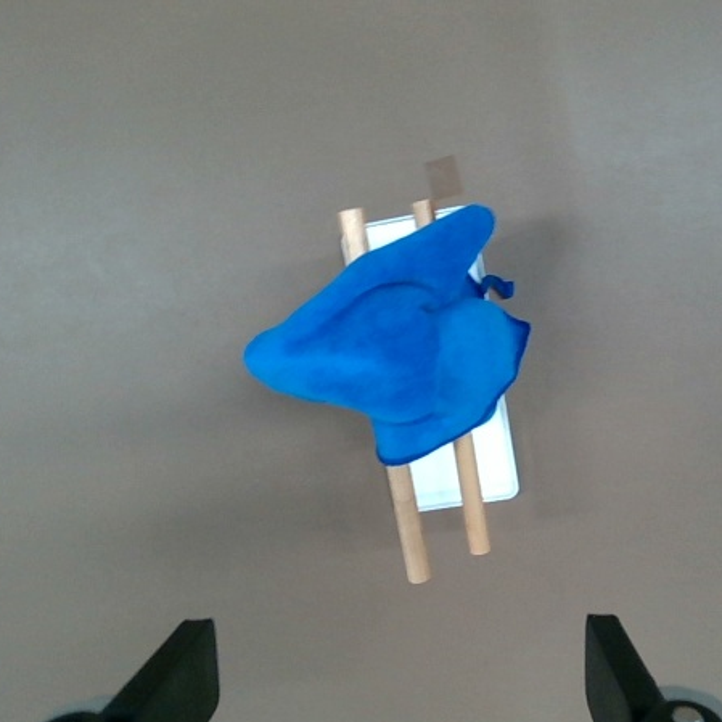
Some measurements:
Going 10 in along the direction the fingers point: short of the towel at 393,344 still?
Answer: nope
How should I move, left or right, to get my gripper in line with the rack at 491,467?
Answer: right
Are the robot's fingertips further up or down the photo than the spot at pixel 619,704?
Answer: up
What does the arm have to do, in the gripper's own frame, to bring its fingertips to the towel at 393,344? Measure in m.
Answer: 0.018 left, then 0.073 up, then 0.191 forward
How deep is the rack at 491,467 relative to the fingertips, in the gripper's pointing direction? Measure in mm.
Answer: 353
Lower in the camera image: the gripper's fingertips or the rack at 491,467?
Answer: the gripper's fingertips
